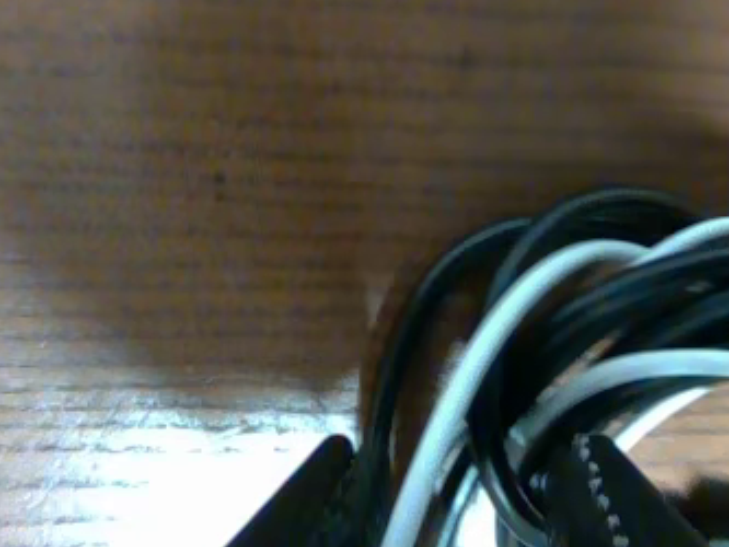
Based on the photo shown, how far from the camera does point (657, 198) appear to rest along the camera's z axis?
10.5 centimetres

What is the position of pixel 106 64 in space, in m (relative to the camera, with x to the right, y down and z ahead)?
(-0.034, -0.028, 0.098)

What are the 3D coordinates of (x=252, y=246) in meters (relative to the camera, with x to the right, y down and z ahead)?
(-0.016, -0.004, 0.106)

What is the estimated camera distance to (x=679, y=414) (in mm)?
118

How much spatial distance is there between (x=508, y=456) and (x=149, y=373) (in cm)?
5.4

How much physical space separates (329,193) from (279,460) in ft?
0.141

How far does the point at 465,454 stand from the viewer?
10.6 centimetres

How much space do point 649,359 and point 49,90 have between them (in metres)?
0.090

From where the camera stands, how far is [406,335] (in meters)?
0.109

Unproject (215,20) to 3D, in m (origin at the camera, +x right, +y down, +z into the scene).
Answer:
(-0.020, -0.034, 0.097)

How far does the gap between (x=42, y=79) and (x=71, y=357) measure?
3.9 centimetres

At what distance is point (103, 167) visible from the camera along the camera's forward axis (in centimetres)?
10.2

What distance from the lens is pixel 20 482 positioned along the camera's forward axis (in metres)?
0.114

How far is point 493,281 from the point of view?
0.106 m

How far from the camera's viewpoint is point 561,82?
102 millimetres

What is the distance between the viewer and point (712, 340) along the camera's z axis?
0.103 meters

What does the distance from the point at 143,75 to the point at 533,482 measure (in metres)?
0.079
